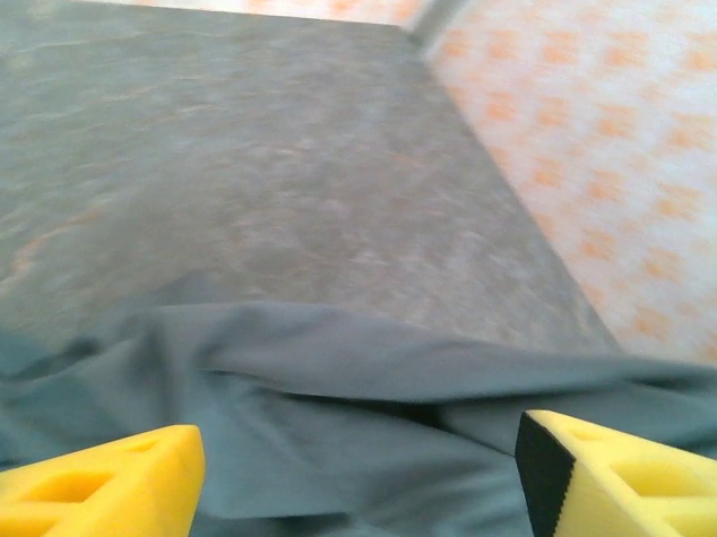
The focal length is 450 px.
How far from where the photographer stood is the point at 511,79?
29.09 inches

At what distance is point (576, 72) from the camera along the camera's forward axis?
666 mm

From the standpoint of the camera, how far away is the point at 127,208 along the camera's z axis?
1.256 feet

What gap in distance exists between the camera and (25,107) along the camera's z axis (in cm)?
37.6

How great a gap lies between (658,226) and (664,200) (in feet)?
0.12

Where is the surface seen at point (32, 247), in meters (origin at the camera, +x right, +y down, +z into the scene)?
(-0.248, -0.016, 0.332)

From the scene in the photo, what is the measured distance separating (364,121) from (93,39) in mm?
323

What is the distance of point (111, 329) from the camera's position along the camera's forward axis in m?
0.32

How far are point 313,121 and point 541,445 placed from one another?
528mm

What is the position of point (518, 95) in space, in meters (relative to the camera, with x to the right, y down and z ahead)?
(0.265, -0.287, 0.738)

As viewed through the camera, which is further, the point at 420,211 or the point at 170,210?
the point at 420,211

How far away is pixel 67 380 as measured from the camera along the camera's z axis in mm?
283

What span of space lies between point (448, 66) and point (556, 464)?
85.1cm

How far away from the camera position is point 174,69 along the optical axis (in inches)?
18.88

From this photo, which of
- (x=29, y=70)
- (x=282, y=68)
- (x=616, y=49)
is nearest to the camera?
(x=29, y=70)

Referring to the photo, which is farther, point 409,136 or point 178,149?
point 409,136

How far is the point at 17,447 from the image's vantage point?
25.6 cm

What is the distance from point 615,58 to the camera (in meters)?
0.62

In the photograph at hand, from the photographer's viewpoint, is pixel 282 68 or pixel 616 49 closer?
pixel 282 68

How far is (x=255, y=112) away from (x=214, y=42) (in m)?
0.11

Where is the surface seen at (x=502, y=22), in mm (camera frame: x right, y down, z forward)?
(234, -401, 722)

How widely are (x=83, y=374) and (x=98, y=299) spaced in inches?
2.92

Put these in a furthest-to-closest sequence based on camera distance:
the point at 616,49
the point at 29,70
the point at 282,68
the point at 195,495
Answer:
the point at 616,49, the point at 282,68, the point at 29,70, the point at 195,495
